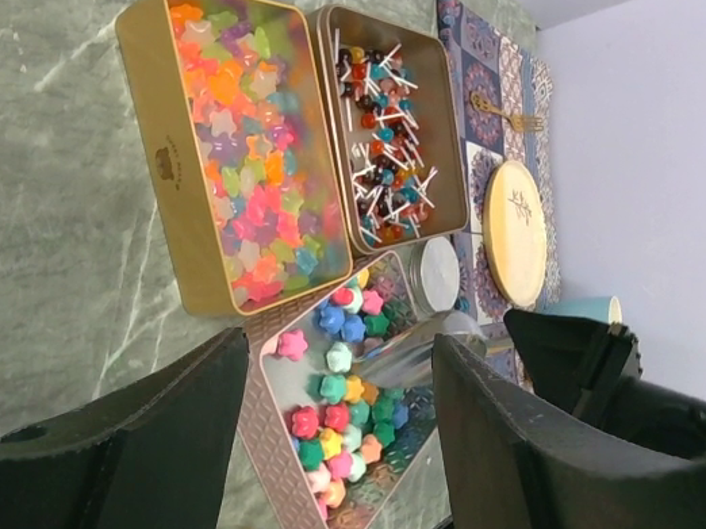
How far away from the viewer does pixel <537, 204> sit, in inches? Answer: roughly 32.5 inches
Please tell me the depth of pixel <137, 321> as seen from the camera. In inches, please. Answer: roughly 12.2 inches
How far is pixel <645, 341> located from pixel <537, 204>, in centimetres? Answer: roughly 29.0 centimetres
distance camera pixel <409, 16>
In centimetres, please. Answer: roughly 57.8 centimetres
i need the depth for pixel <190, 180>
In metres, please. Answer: roughly 0.302 metres
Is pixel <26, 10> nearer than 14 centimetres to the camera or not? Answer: no
